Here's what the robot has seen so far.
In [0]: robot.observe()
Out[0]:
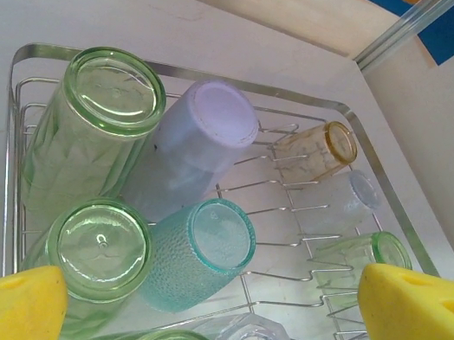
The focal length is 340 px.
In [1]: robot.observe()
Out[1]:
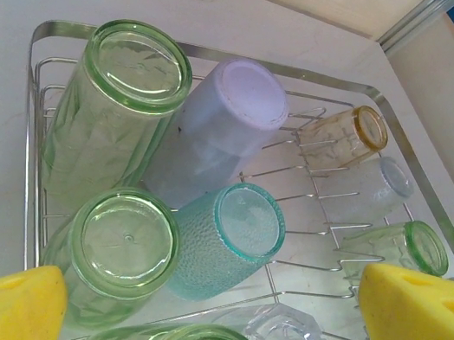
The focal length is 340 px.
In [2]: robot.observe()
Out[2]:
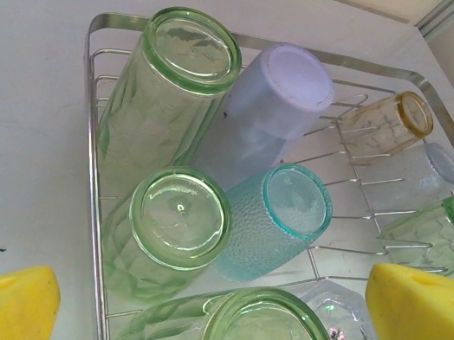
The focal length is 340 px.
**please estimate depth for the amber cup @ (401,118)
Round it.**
Around 37 cm

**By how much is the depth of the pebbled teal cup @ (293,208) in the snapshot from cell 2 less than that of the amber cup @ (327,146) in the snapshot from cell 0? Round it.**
18 cm

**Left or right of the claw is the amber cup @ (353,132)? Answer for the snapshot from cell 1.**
Right

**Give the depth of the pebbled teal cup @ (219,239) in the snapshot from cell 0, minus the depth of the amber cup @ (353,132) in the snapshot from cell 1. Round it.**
-15 cm

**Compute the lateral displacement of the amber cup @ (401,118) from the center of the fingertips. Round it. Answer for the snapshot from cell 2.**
Right by 21 cm

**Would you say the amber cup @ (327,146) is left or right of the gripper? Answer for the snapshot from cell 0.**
Right

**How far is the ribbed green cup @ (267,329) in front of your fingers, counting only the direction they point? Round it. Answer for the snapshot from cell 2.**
Around 2 cm

